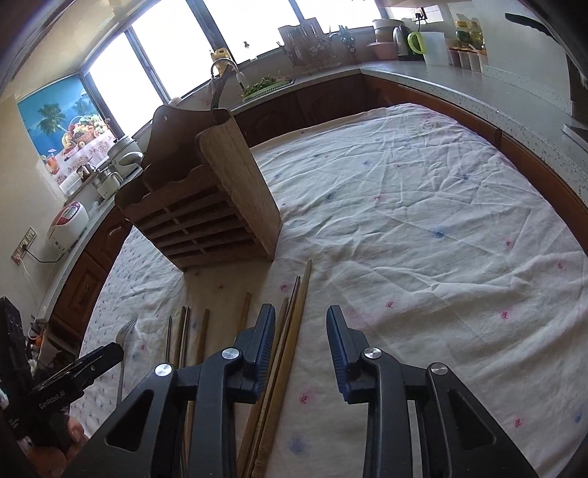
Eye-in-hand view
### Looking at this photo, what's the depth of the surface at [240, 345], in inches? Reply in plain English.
3.4 inches or so.

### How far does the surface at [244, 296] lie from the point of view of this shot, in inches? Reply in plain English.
The surface at [244, 296] sits about 8.2 inches away.

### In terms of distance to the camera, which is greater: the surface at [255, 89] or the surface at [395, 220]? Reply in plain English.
The surface at [255, 89] is more distant.

